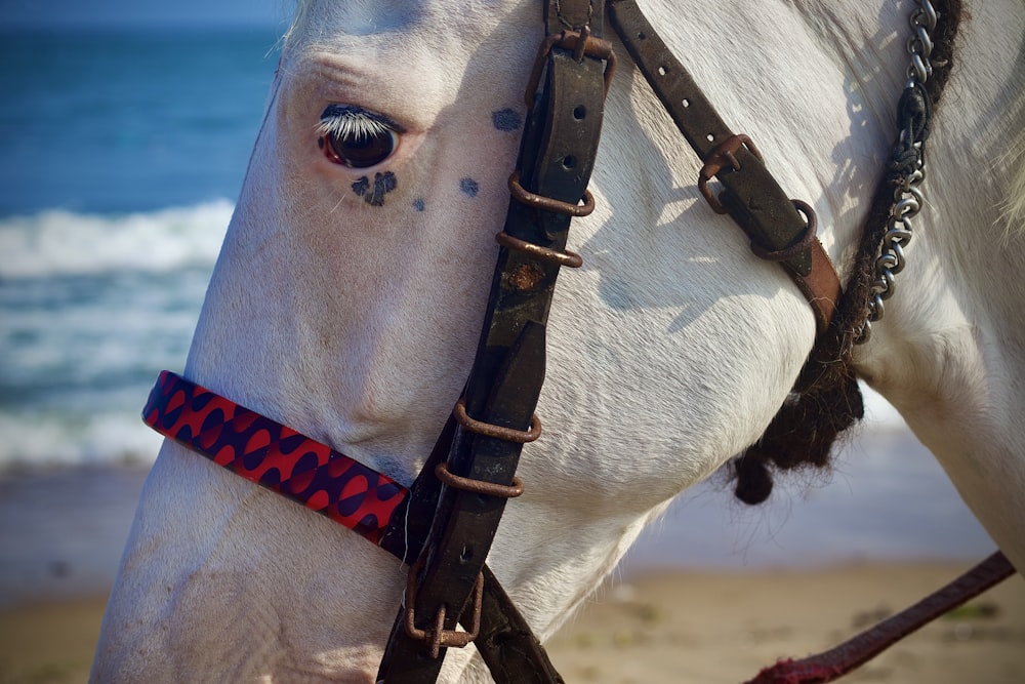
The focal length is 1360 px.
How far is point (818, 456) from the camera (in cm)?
82.1
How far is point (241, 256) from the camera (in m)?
0.69
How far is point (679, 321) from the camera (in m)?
0.67
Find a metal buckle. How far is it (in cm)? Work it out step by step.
Position in the image: (439, 626)
Opposite edges: (405, 593), (476, 638)
Apparent span = sqrt((476 - 405)^2 + (638 - 593)^2) = 84 px
Actual span ≈ 4.0 cm
Depth = focal length * actual span / apparent span = 1360 * 4.0 / 84 = 64.8 cm
